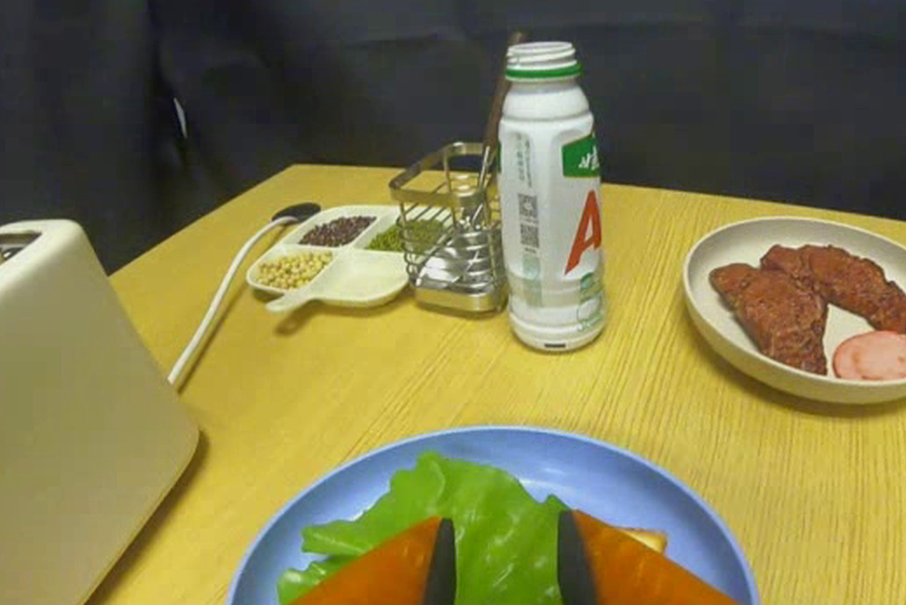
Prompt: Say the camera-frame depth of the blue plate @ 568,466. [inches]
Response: I'd say 9.8 inches.

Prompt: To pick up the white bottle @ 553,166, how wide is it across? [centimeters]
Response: Looks like 5.4 centimeters.

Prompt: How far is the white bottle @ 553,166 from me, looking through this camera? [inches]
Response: It's about 11.4 inches away.

